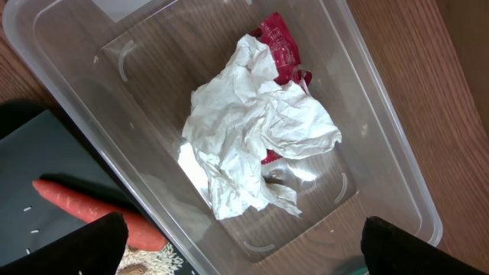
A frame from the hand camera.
1. How much space is there between your fingertips and the carrot @ column 87, row 208 (inches)? Tell me briefly.
Close to 7.9 in.
